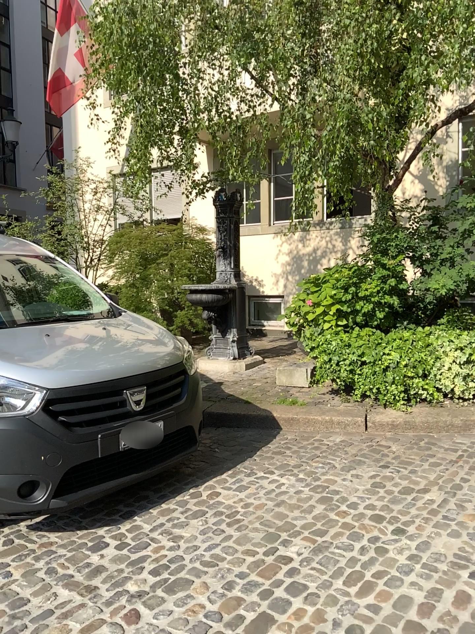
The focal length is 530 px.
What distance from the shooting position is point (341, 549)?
248 cm

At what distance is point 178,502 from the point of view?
3043 mm

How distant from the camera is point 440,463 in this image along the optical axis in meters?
3.45

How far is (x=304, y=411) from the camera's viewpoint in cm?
472

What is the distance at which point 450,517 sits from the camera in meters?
2.73

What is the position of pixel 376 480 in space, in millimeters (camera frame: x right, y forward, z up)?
(845, 3236, -1014)

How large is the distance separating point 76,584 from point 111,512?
637 mm

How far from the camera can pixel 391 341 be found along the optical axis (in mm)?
4641

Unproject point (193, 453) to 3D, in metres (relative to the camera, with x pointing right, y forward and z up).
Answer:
(-0.33, 3.83, -1.00)

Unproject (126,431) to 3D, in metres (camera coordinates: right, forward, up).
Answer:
(-0.61, 2.85, -0.63)

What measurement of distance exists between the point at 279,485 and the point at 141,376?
1098 mm

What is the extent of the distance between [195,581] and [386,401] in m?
2.82

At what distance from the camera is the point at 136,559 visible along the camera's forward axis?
2.46 metres

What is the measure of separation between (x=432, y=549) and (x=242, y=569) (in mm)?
889

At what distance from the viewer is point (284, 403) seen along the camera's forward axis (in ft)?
16.3

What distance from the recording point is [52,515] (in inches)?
114
